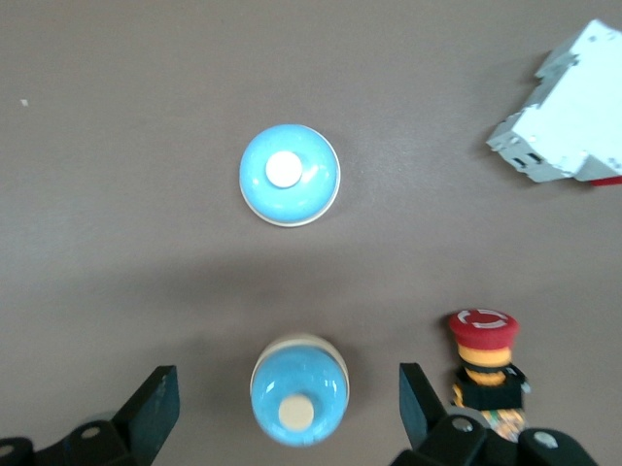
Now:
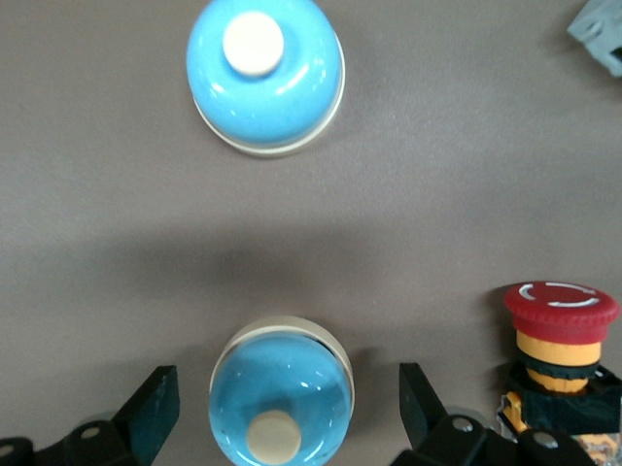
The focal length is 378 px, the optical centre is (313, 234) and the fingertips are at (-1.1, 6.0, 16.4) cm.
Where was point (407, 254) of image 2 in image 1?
[385, 291]
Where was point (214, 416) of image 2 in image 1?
[256, 399]
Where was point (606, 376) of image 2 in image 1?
[517, 373]
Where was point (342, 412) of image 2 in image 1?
[340, 397]
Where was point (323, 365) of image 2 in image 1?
[327, 366]
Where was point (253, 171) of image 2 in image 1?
[279, 235]
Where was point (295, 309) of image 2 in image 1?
[308, 328]
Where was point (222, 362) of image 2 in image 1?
[261, 363]
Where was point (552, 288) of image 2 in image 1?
[479, 314]
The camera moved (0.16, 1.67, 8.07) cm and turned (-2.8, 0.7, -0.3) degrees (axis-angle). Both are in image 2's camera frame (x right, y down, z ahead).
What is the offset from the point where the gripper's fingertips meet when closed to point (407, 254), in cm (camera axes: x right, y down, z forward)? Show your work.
In image 1: (385, 291)
Lens distortion: small
With the camera's turn undone = (385, 291) rotated by (2.8, -0.7, 0.3) degrees = (380, 272)
Shift in x = 380 - 407 = -27 px
Pixels from centre = 380 - 313 = 67 px
Depth = (focal length · move right - pixels from centre · move ahead) / shift = (378 · 0.16 - 67 · 8.07) / (-27) = (60.48 - 540.69) / (-27) = -480.21 / (-27) = 17.8 cm
Right of the camera = (x - centre x) · depth / focal length = (407 - 313) · 17.8 / 378 = 4.4 cm
Down from the camera = (y - centre y) · depth / focal length = (254 - 234) · 17.8 / 378 = 0.9 cm
From the fingertips = (right, down, depth) - fingertips = (4.4, 0.9, 17.8) - (-1.1, 6.0, 16.4) = (5.5, -5.1, 1.4) cm
Between the fingers? no
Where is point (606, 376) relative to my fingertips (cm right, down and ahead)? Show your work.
In image 1: (517, 373)
Lens distortion: small
With the camera's turn undone = (517, 373) rotated by (2.8, -0.7, 0.3) degrees = (507, 353)
Shift in x = 507 - 606 = -99 px
Pixels from centre = 507 - 313 = 194 px
Depth = (focal length · move right - pixels from centre · move ahead) / shift = (378 · 0.16 - 194 · 8.07) / (-99) = (60.48 - 1565.58) / (-99) = -1505.1 / (-99) = 15.2 cm
Right of the camera ≈ 12.0 cm
Down from the camera ≈ 5.8 cm
From the fingertips = (right, down, depth) - fingertips = (12.0, 5.8, 15.2) - (-1.1, 6.0, 16.4) = (13.1, -0.2, -1.2) cm
Between the fingers? no
